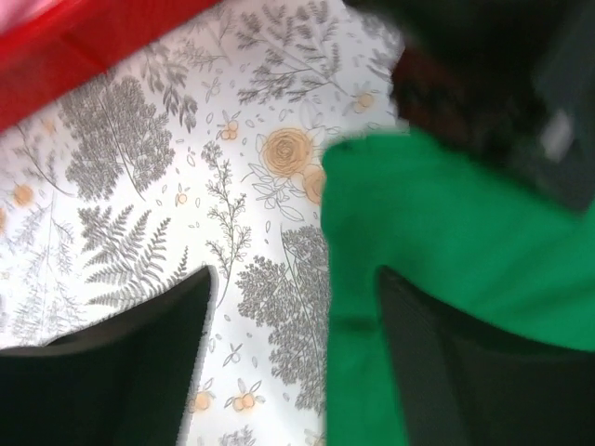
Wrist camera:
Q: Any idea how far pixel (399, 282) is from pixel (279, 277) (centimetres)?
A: 15.6
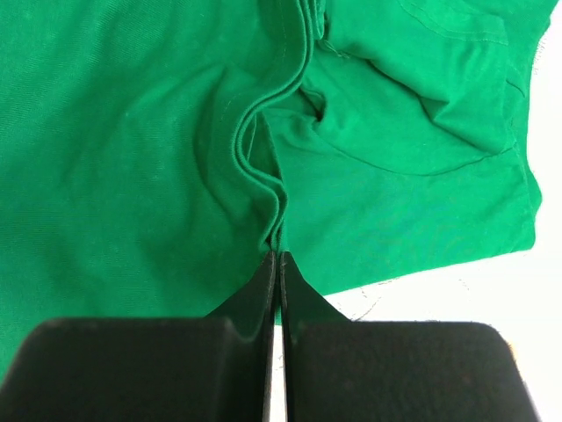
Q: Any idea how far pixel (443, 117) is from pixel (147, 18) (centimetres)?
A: 19.1
